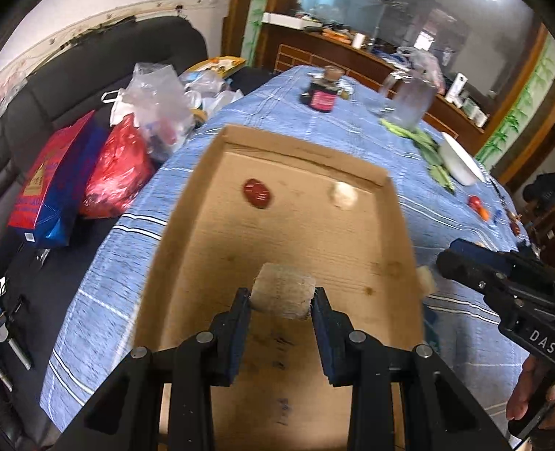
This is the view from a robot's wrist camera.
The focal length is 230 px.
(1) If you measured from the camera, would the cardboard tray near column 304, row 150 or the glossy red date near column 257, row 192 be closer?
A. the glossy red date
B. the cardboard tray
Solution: A
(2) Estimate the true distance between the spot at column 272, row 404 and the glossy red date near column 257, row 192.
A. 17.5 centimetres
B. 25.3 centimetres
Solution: A
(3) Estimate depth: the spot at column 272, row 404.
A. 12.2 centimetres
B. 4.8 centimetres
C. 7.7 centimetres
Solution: A
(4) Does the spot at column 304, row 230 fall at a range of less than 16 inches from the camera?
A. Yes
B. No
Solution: A
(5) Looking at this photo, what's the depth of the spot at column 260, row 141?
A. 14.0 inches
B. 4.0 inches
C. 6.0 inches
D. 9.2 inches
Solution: D
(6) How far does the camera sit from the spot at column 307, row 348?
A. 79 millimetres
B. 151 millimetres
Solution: B
